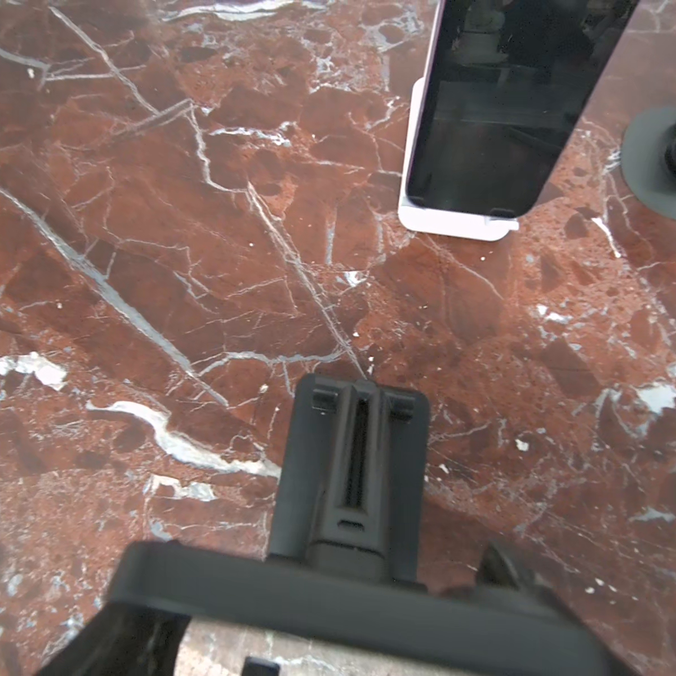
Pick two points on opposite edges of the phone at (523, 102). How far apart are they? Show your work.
Real size ≈ 7.0 cm
Edges: (425, 85), (580, 112)
Size in the image = √((580 - 425)² + (112 - 85)²) = 157 px
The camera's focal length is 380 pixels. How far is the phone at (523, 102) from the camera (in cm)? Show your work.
Distance = focal length · real size / size in the image = 380 · 7.0 / 157 = 16.9 cm
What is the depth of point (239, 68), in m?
0.274
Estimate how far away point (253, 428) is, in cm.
20.4
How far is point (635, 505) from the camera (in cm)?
18.7
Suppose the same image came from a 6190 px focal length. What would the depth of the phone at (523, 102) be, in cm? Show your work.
Distance = focal length · real size / size in the image = 6190 · 7.0 / 157 = 276.0 cm
